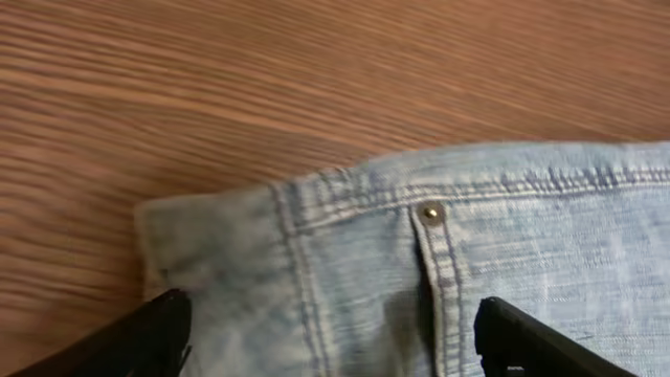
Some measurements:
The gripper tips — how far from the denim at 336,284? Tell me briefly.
1.0in.
